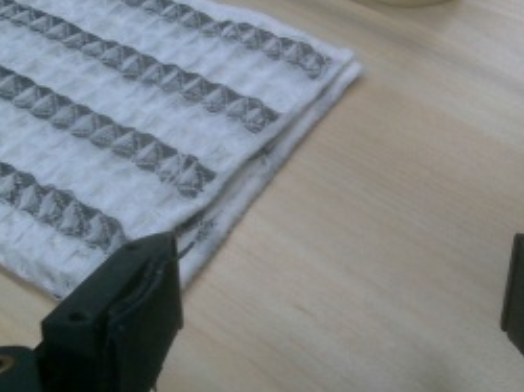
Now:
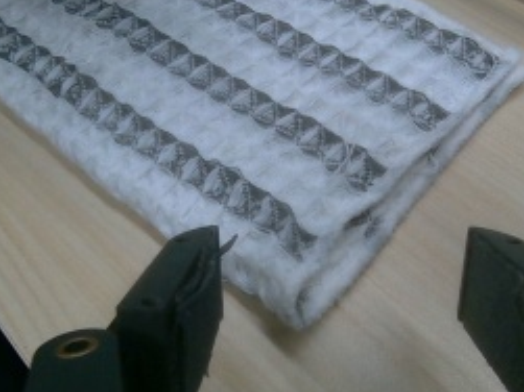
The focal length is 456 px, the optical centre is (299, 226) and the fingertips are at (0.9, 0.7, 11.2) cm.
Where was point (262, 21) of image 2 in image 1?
[107, 48]
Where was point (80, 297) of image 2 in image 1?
out of view
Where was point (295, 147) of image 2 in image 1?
[131, 163]
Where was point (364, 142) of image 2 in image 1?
[197, 151]
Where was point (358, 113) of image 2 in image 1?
[193, 125]
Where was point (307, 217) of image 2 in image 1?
[136, 229]
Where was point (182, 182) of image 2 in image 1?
[19, 210]
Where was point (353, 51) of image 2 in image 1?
[194, 67]
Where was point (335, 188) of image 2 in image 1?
[165, 198]
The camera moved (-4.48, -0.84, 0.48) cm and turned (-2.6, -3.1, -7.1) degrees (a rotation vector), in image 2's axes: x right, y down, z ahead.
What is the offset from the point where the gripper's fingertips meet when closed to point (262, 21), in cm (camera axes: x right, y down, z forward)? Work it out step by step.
In image 1: (107, 48)
Lens distortion: small
With the camera's turn undone = (107, 48) rotated by (2.6, 3.1, 7.1) degrees = (156, 7)
Disparity in x = 156 − 262 = -106 px
Pixels from centre = 156 − 299 = -143 px
Depth = (focal length × move right − pixels from centre × move ahead) ÷ disparity = (456 × (-4.48) − (-143) × 0.48) ÷ (-106) = (-2042.88 − (-68.64)) ÷ (-106) = -1974.24 ÷ (-106) = 18.6 cm
Right of the camera = (x − centre x) × depth ÷ focal length = (262 − 299) × 18.6 ÷ 456 = -1.5 cm
Down from the camera = (y − centre y) × depth ÷ focal length = (21 − 226) × 18.6 ÷ 456 = -8.4 cm
Offset = (right, down, depth) − fingertips = (-1.5, -8.4, 18.6) − (0.9, 0.7, 11.2) = (-2.4, -9.1, 7.4) cm
Would closing now pinch that exact spot? no
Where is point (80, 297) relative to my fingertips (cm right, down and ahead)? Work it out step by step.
In image 1: out of view, so can't triangulate
Estimated depth ≈ 13.6 cm
Right of the camera = (x − centre x) × depth ÷ focal length = (80 − 299) × 13.6 ÷ 456 = -6.5 cm
Down from the camera = (y − centre y) × depth ÷ focal length = (297 − 226) × 13.6 ÷ 456 = 2.1 cm
Offset = (right, down, depth) − fingertips = (-6.5, 2.1, 13.6) − (0.9, 0.7, 11.2) = (-7.4, 1.4, 2.4) cm
Would closing now pinch that exact spot? no
